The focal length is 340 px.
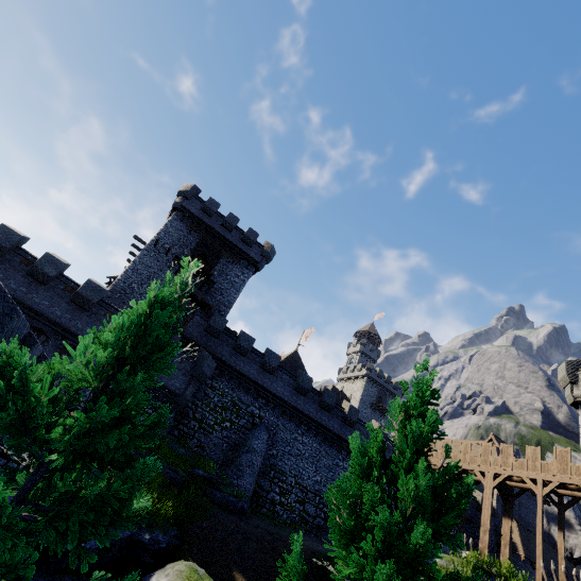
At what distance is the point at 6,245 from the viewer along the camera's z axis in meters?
20.4

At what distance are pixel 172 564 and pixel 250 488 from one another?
14.8m

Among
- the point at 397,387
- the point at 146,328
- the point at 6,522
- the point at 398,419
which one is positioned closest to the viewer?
the point at 6,522

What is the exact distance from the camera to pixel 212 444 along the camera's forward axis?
26682mm

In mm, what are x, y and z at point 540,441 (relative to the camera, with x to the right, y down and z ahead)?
(57285, 34788, 81155)

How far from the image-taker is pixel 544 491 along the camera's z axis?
88.5 feet

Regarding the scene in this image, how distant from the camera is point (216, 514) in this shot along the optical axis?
18.5 meters

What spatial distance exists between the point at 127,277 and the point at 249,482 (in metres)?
19.4

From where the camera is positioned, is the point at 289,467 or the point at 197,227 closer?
the point at 289,467

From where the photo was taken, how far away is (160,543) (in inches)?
537

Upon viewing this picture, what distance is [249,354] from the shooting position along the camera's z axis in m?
30.1

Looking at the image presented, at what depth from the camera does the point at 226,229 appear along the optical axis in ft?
115

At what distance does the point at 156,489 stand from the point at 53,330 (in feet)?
41.1

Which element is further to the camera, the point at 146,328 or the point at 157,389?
the point at 157,389

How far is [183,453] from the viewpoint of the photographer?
22.4 m

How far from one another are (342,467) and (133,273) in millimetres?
26106

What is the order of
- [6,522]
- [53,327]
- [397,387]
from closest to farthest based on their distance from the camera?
1. [6,522]
2. [53,327]
3. [397,387]

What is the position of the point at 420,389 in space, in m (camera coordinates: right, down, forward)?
(2.81, 2.16, 7.57)

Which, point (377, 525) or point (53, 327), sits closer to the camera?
point (377, 525)

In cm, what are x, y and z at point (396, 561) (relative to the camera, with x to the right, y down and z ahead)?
(151, 389, 495)

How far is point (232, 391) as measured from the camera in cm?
2878

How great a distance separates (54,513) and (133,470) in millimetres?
1350

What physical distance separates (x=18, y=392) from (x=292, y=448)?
93.5ft
